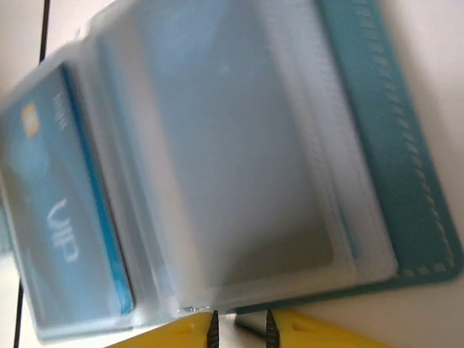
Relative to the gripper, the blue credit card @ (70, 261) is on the left.
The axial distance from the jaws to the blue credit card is 2.7 centimeters.
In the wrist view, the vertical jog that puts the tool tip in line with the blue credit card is 0.3 centimeters up.
